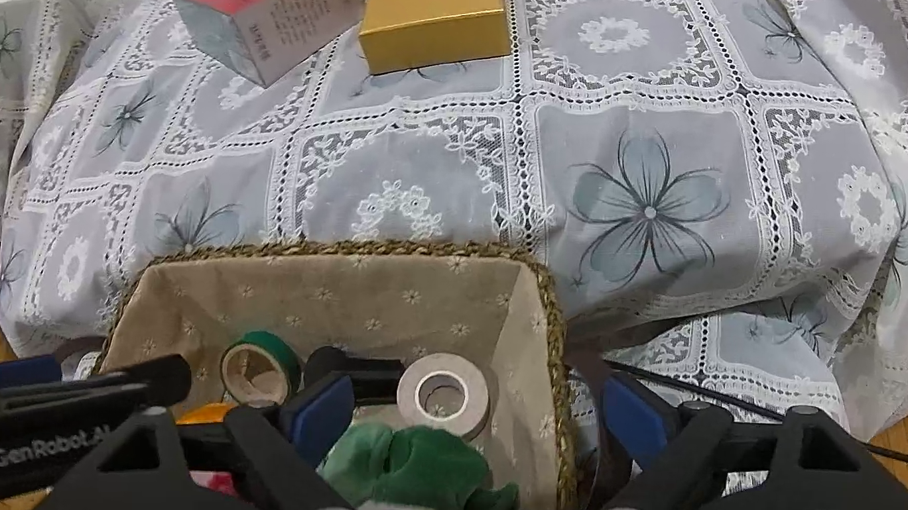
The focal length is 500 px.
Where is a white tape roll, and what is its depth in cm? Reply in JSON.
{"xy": [446, 393], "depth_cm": 27.4}
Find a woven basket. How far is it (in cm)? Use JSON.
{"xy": [350, 251], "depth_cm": 23.3}
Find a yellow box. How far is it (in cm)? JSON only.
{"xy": [436, 12], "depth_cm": 25.8}
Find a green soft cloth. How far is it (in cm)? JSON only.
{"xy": [416, 463], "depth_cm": 18.9}
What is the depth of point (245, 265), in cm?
23.6
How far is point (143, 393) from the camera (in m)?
0.12
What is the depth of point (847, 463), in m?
0.06
